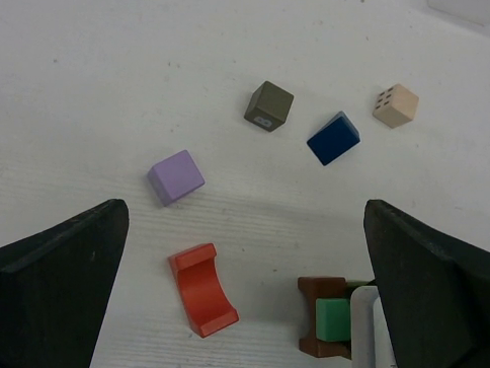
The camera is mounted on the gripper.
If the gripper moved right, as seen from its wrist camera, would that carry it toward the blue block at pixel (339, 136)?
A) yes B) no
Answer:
A
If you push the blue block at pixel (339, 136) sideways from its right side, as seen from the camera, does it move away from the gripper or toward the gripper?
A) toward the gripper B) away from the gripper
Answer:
A
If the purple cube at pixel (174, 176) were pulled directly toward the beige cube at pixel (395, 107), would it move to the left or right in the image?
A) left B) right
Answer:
B
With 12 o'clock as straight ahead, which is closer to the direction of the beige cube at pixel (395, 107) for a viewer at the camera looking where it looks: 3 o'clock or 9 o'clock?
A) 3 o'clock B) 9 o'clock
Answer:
A
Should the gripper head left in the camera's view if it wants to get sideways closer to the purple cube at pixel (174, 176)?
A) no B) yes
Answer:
B
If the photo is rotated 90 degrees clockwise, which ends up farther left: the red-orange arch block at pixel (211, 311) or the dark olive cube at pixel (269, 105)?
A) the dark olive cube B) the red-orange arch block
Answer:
B
